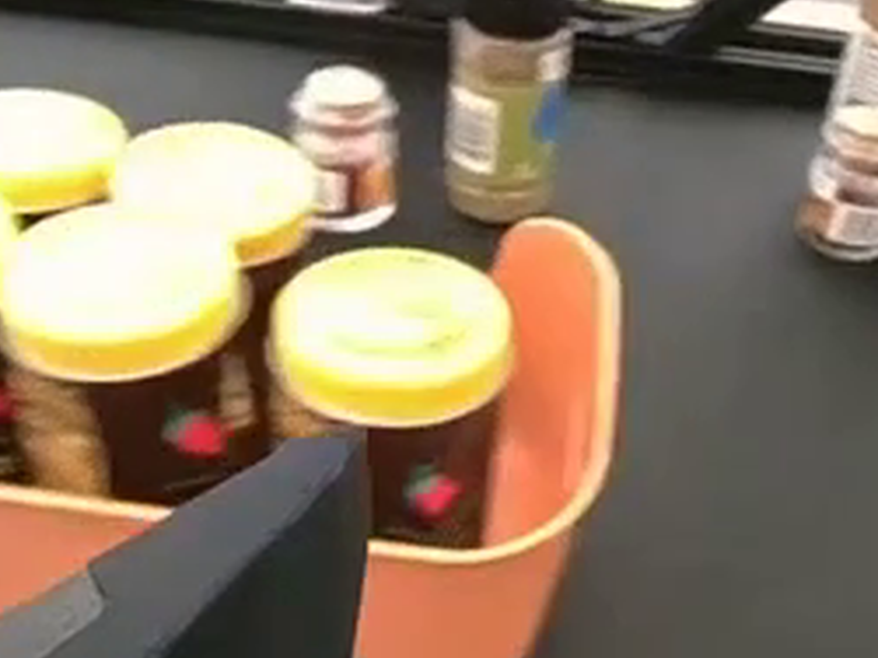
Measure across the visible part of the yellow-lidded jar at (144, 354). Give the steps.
True size ≈ 4.5 cm
Edge pixels: (10, 365), (230, 347)
Size in the image = √((230 - 10)² + (365 - 347)²) = 221 px
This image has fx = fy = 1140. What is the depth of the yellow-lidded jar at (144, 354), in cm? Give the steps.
Depth = focal length × true size / size in the image = 1140 × 4.5 / 221 = 23.2 cm
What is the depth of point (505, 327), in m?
0.243
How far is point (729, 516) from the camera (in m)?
0.359
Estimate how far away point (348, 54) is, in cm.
62.4
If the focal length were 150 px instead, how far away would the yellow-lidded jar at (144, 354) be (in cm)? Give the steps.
Depth = focal length × true size / size in the image = 150 × 4.5 / 221 = 3.1 cm
